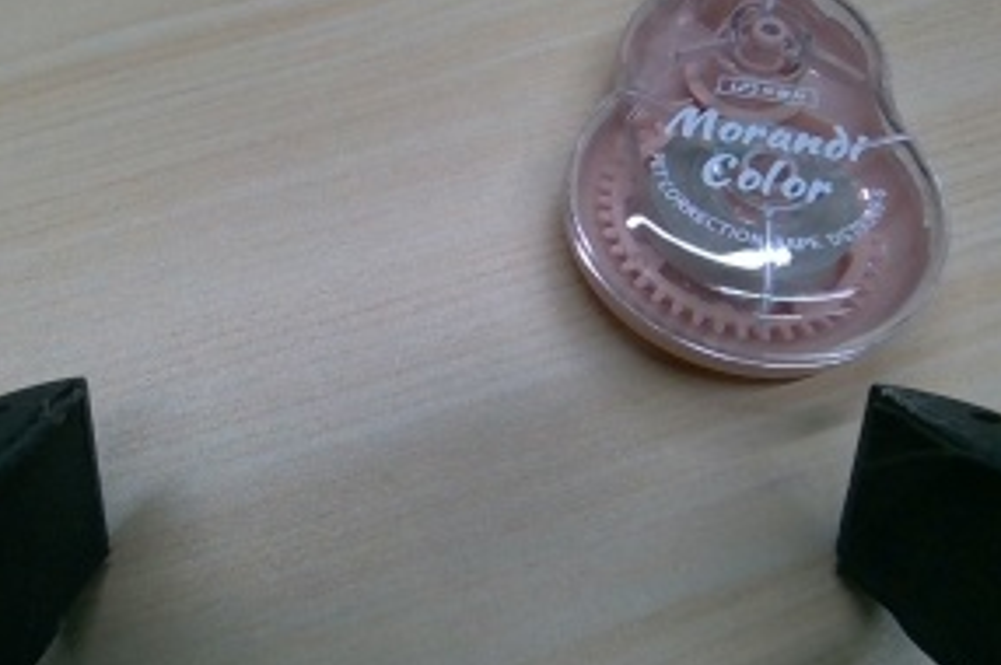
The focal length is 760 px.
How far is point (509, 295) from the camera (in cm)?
11.3
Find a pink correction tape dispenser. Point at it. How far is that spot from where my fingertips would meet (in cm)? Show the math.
Where the fingertips would meet: pixel (467, 422), depth ≈ 11.4 cm
Pink correction tape dispenser: pixel (754, 222), depth ≈ 10.2 cm
Forward = object depth − fingertip depth = 10.2 − 11.4 = -1.2 cm
Right of the fingertips ≈ 3.8 cm
Down from the fingertips ≈ -2.8 cm
Total distance = √(forward² + right² + down²) = √((-1.2)² + 3.8² + (-2.8)²) = 4.9 cm
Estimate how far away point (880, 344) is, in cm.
9.9
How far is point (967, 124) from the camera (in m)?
0.127
